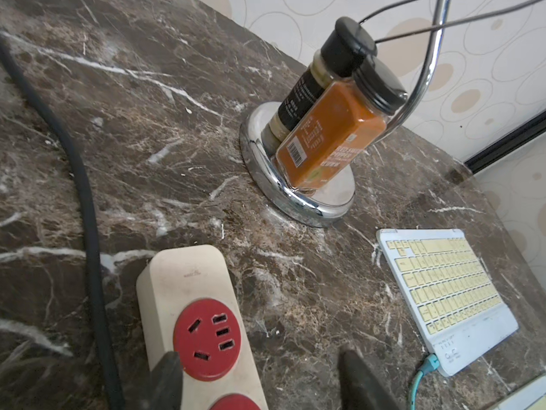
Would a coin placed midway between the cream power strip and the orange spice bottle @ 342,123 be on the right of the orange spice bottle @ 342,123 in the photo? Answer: no
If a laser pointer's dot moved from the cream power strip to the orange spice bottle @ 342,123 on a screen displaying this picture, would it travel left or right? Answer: right
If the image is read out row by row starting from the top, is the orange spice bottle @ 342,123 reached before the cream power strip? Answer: yes
